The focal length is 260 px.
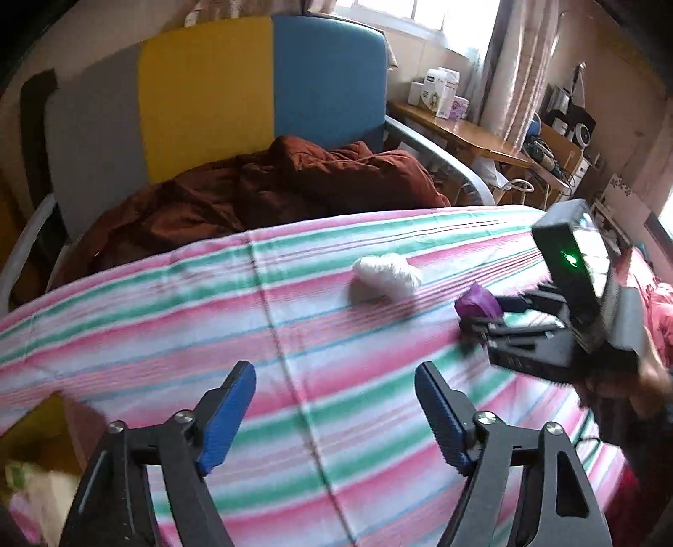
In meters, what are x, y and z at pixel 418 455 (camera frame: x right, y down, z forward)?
(0.063, 0.121, 0.161)

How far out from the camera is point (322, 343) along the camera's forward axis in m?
0.211

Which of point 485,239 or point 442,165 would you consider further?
point 442,165

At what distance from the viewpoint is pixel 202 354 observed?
188 mm

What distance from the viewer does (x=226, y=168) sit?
0.548 metres

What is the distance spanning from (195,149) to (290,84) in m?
0.314

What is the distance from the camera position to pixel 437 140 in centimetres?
75.4

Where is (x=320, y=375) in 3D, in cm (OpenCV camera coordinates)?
(-1.1, 6.3, 19.4)

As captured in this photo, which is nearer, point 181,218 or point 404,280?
point 404,280

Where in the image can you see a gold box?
[38, 458]

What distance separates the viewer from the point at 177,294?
8.58 inches

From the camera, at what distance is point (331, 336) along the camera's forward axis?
216mm

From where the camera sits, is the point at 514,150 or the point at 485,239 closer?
the point at 485,239

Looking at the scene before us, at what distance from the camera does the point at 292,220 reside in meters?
0.465

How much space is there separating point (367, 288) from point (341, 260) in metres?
0.043

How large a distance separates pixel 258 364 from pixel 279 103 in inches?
27.26

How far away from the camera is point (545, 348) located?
0.128 meters

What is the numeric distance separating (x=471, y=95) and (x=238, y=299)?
5.020 ft

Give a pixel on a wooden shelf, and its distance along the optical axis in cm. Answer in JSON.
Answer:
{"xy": [467, 130], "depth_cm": 79.6}

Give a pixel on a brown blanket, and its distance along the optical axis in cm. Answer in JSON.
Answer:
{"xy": [269, 185], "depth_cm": 49.6}
